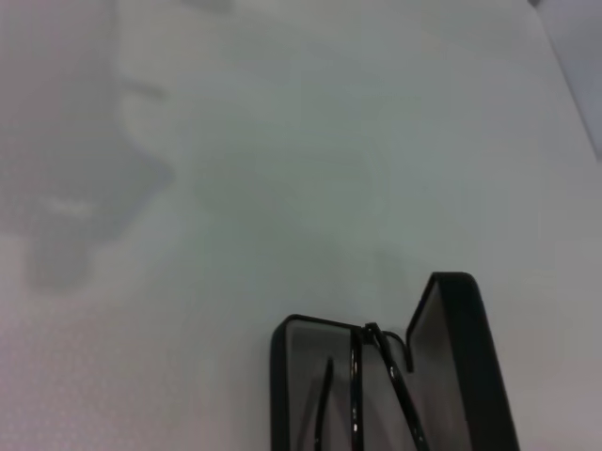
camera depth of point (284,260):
0.283m
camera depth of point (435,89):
0.440m
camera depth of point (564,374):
0.345m
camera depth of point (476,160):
0.417m
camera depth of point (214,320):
0.247m
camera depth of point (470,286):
0.210m
